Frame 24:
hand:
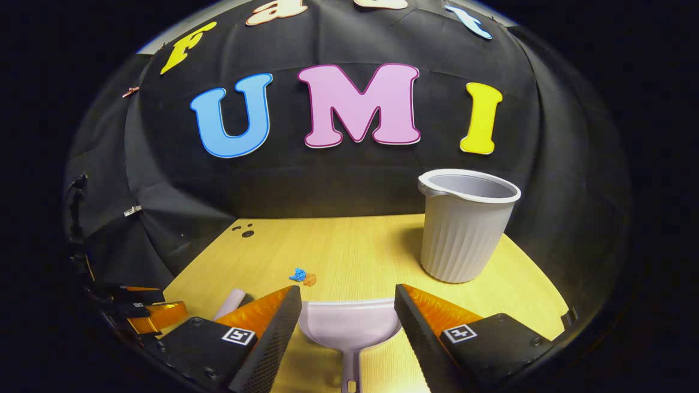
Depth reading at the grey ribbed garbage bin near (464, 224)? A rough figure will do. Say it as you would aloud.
Two hundred ninety-five millimetres.
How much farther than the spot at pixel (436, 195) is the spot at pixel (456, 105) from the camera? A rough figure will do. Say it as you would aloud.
One hundred seventy-four millimetres.
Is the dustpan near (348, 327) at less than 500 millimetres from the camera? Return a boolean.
True
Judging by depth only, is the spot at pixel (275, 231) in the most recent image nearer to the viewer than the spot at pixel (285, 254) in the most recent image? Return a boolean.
False
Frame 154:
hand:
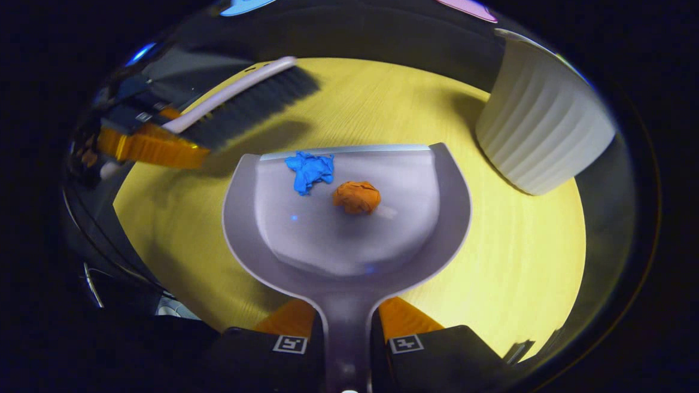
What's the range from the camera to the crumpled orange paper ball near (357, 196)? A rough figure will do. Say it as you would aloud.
One hundred forty-eight millimetres.
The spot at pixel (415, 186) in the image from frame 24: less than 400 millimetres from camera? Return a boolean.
False
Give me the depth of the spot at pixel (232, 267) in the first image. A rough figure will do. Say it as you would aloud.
Four hundred forty-seven millimetres.
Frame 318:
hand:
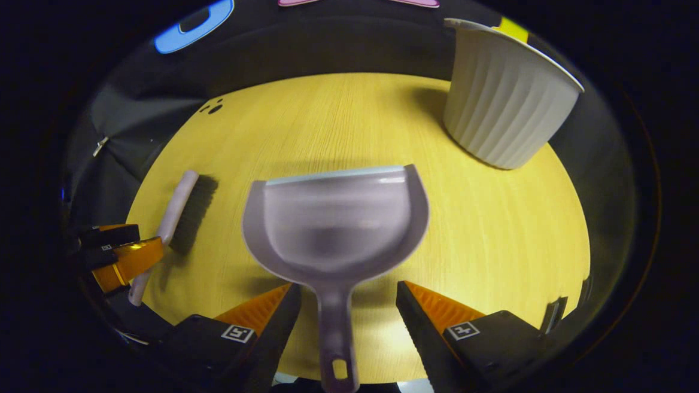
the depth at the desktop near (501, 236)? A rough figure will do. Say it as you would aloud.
One hundred seventy-seven millimetres.
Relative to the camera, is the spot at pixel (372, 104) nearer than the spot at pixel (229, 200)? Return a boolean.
False
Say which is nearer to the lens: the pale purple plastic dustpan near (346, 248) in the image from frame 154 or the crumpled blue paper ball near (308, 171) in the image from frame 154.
The pale purple plastic dustpan.
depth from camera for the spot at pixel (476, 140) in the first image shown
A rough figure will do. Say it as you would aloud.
Five hundred forty-six millimetres.
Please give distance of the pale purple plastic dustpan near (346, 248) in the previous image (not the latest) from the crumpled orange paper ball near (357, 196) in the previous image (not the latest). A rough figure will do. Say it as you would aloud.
Forty-six millimetres.
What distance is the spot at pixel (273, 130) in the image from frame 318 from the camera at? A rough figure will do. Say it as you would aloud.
Two hundred eighty-three millimetres.
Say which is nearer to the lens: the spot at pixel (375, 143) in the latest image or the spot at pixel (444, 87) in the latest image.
The spot at pixel (375, 143) in the latest image.
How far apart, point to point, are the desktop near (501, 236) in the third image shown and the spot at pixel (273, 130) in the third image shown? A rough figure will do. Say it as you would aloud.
Three hundred seventy-four millimetres.
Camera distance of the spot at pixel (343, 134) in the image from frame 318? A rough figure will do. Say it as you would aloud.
Two hundred sixty-four millimetres.
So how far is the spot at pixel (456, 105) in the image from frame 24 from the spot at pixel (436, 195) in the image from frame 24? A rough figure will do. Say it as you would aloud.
Four hundred thirty millimetres.
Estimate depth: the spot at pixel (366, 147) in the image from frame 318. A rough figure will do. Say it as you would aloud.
Two hundred forty-nine millimetres.
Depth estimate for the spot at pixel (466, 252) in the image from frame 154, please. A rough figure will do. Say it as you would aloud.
One hundred forty-five millimetres.
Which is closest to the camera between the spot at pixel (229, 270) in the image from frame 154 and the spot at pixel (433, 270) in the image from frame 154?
The spot at pixel (433, 270) in the image from frame 154.
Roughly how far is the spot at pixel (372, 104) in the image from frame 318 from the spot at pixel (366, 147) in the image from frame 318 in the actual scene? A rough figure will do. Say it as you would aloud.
One hundred twenty millimetres.
